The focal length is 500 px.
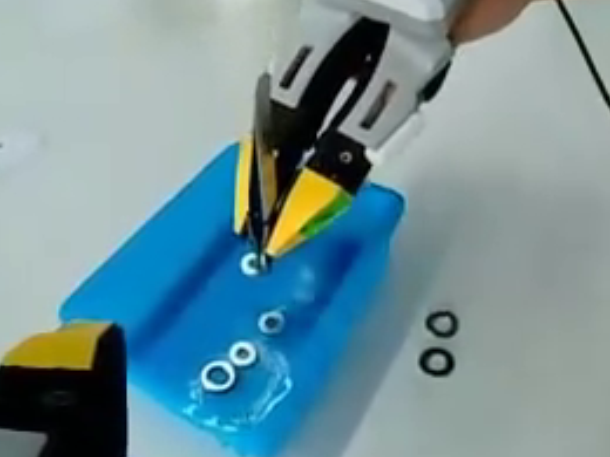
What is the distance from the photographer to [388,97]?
221mm

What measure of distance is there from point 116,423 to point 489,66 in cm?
51.2

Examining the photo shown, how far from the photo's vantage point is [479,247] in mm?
316

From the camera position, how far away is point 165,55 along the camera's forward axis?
1.740 feet

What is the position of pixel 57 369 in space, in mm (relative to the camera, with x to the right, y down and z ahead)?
(-48, 30, 85)

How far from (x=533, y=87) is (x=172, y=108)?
364 mm

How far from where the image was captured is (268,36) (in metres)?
0.556

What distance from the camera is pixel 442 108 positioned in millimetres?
432

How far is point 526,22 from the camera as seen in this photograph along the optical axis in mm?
575

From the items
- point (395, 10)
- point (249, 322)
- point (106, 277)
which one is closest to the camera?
point (395, 10)

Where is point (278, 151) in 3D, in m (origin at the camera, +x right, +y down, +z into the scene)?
(-0.013, -0.038, 0.241)

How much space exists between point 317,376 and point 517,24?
1.799ft

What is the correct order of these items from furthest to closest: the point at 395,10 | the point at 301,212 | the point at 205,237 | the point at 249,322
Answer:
the point at 205,237 → the point at 249,322 → the point at 301,212 → the point at 395,10

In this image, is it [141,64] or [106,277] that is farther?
[141,64]

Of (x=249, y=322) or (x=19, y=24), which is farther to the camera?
(x=19, y=24)

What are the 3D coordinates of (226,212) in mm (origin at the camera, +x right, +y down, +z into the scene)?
(-52, -10, 328)

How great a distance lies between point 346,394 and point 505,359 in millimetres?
90

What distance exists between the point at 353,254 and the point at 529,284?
114 millimetres

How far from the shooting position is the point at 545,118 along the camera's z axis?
41.6cm

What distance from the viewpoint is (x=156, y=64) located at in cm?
51.4

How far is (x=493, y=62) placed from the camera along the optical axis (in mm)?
495

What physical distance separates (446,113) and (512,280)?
0.193 meters

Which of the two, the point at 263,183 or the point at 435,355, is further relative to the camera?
the point at 435,355
